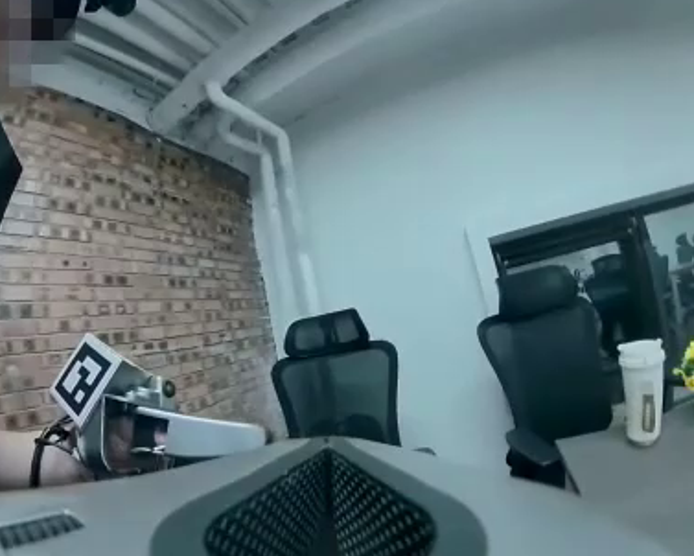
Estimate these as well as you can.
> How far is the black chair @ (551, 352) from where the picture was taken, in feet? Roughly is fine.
3 ft
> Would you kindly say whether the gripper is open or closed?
It isn't clear from this photo whether the gripper is open or closed.
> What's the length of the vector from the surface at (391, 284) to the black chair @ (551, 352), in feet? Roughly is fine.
3 ft
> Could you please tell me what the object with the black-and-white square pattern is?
It is a square printed marker, like a fiducial tag, attached to a metal and plastic device.
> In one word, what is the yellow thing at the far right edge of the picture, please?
Flowers
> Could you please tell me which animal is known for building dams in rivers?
The beaver
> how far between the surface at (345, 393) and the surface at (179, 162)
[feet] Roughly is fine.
5 ft
